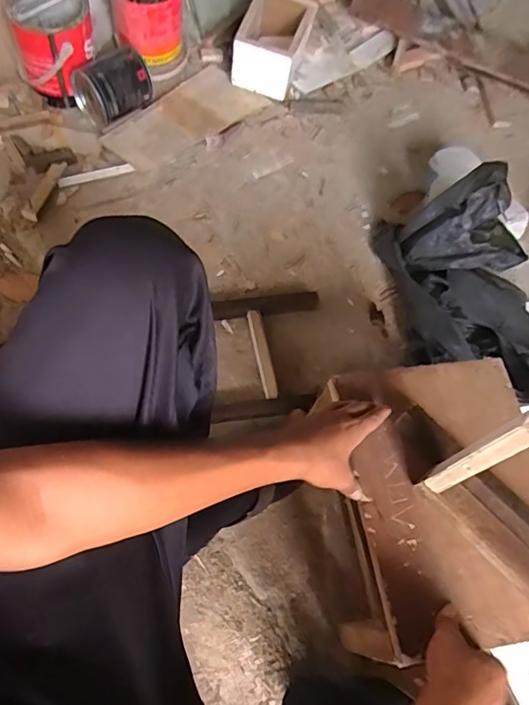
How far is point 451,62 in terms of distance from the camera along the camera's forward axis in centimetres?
125.0

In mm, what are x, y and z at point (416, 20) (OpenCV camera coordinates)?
(337, -754, 1293)

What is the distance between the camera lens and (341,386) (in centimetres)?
61.9

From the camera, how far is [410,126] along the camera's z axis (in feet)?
3.839

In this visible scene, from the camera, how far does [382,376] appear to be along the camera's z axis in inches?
24.99

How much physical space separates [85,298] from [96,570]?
22.5 cm

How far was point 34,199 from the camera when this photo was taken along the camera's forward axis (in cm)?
93.2

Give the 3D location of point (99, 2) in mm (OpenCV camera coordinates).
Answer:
(-354, -722, 1098)

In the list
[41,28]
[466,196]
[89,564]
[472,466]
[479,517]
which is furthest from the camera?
[41,28]

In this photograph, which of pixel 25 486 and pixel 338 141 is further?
pixel 338 141

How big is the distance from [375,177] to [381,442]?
691mm

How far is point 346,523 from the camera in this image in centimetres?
73.2

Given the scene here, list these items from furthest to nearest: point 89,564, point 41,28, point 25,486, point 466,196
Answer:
point 41,28 > point 466,196 > point 89,564 > point 25,486

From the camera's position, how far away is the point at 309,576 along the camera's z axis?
709mm

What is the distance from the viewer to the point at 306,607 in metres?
0.691

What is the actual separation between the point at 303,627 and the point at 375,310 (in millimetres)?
536

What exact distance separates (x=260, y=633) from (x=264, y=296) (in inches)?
21.38

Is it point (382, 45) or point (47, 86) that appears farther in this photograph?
point (382, 45)

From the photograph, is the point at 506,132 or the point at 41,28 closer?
the point at 41,28

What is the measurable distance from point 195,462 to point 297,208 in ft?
2.460

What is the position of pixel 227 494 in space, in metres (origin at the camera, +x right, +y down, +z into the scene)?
(-0.034, 0.124, 0.418)

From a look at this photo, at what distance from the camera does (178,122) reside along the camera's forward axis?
1058mm

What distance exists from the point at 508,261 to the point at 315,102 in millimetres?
562
